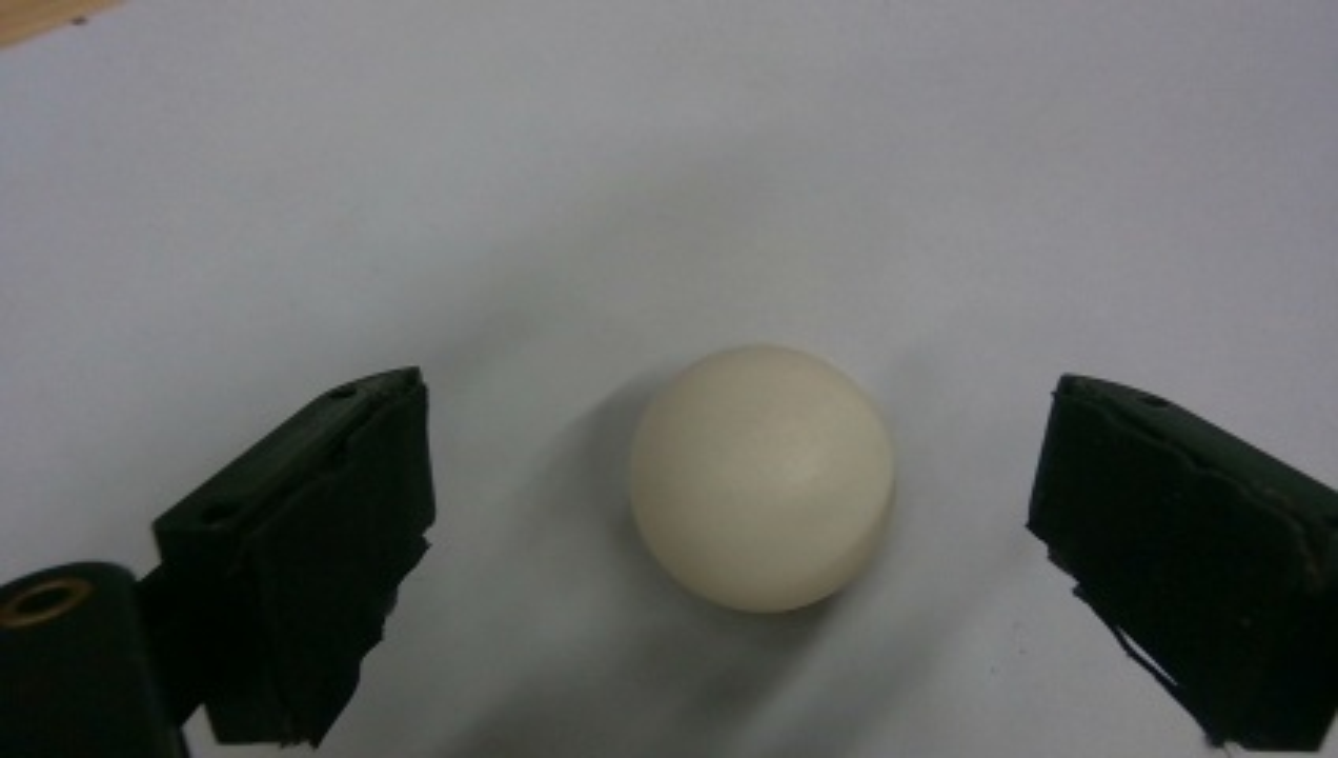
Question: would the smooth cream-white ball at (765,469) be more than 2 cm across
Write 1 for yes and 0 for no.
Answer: 1

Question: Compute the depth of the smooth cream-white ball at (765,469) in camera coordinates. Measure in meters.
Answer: It's roughly 0.090 m from the lens.

